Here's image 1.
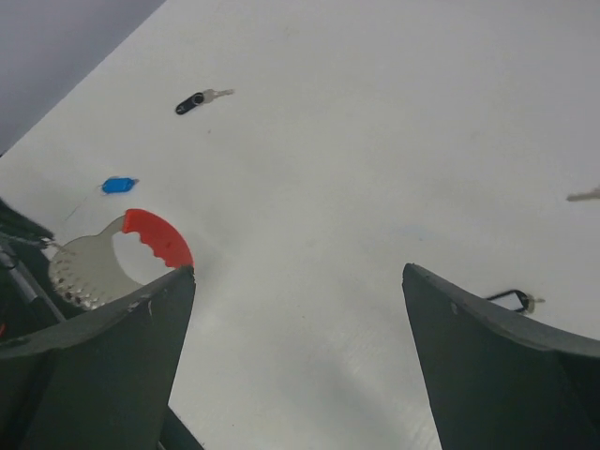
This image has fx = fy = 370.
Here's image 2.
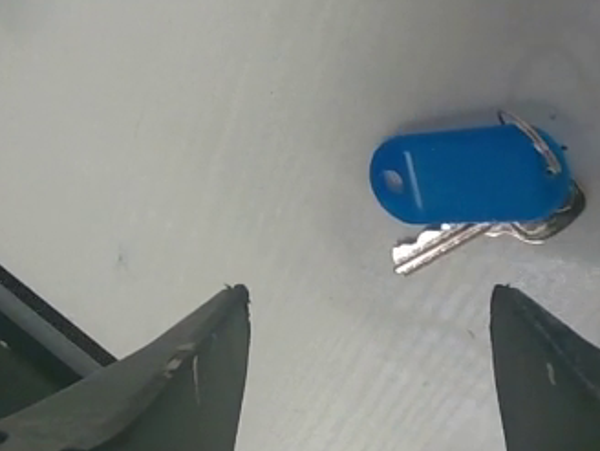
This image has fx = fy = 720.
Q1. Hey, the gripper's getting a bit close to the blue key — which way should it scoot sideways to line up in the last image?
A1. Right

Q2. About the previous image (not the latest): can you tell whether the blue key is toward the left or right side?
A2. Left

